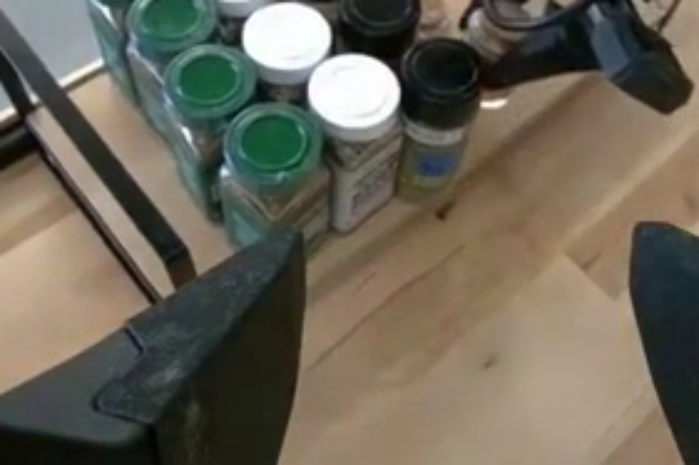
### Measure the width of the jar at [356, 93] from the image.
That'd be about 39 millimetres.

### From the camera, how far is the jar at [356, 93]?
390 millimetres.

